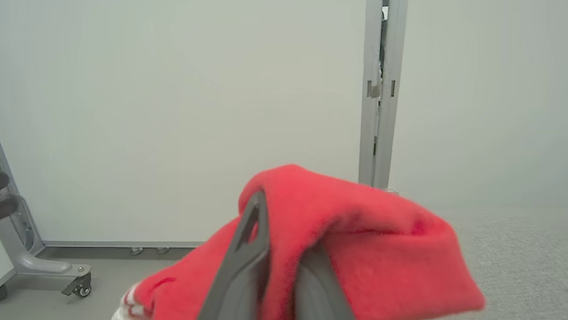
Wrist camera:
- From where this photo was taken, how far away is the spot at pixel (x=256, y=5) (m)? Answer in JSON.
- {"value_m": 0.693}
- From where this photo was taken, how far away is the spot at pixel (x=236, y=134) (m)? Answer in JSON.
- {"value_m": 0.791}
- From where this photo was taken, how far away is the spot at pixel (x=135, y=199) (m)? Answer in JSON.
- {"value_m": 0.863}
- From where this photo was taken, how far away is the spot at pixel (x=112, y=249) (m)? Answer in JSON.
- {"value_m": 1.015}
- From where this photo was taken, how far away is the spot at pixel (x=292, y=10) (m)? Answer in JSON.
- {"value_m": 0.694}
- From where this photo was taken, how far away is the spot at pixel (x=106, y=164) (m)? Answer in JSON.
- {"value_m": 0.830}
